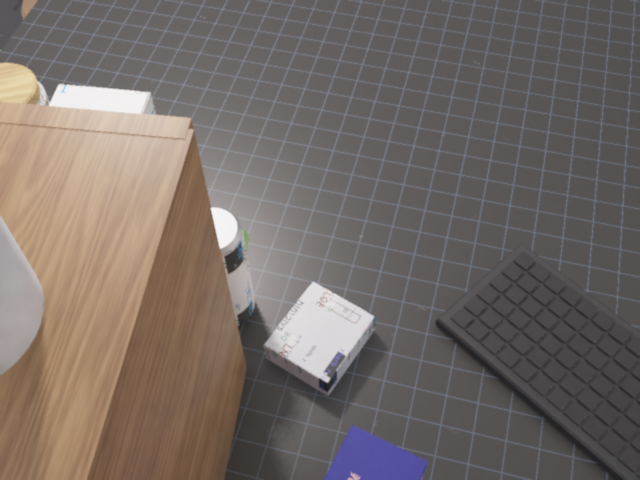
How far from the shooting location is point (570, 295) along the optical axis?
75.7 cm

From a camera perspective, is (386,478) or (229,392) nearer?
(386,478)

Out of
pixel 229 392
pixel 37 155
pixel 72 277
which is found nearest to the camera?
pixel 72 277

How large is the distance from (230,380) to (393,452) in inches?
5.92

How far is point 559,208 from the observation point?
838 mm

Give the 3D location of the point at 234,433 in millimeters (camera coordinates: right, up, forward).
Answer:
(-77, -175, 701)

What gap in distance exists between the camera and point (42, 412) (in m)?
0.36

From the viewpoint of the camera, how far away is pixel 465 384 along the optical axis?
0.72 m

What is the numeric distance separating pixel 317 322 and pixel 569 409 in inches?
9.44

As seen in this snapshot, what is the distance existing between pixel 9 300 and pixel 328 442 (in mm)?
401

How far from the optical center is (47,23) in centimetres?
102.7

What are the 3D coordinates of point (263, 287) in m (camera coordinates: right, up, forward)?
(-0.057, -0.048, 0.788)

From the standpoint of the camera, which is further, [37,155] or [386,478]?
[386,478]

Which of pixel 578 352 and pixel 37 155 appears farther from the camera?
pixel 578 352

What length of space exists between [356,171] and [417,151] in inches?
3.00

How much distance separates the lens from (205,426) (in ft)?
1.90

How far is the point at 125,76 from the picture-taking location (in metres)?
0.97

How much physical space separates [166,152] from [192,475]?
9.46 inches

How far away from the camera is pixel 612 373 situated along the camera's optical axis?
0.71 meters

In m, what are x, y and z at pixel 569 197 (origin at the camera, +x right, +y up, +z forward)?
(0.273, 0.046, 0.847)

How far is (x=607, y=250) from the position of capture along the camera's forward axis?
2.646 feet

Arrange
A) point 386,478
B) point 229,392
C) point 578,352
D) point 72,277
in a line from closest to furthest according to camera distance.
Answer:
point 72,277 → point 386,478 → point 229,392 → point 578,352

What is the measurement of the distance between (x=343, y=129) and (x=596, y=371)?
39.2 cm
